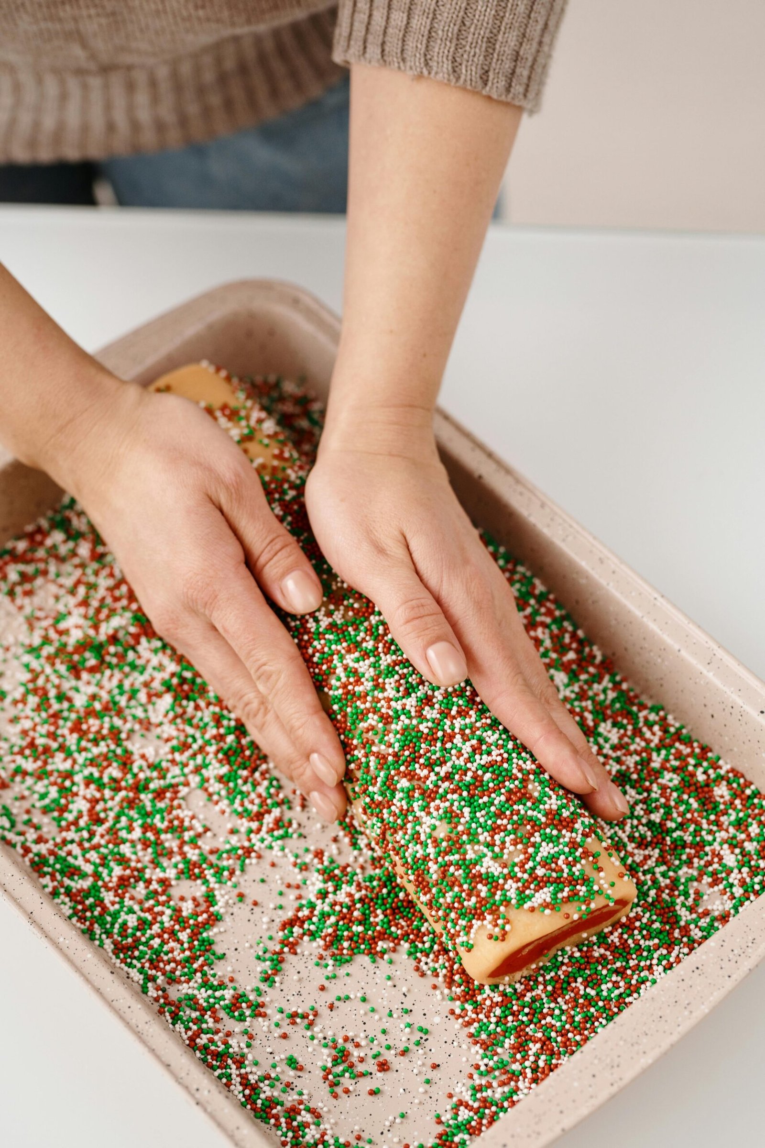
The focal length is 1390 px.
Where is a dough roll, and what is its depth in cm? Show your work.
Location: (428, 745)
Edges: (199, 364), (552, 952)
Size in the image = √((552 - 199)² + (952 - 364)²) = 686 px
Physical size ≈ 24.5 cm
Depth = focal length · physical size / size in the image = 1390 · 24.5 / 686 = 49.6 cm
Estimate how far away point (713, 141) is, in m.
0.682
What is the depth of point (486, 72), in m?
0.516
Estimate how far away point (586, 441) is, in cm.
64.9
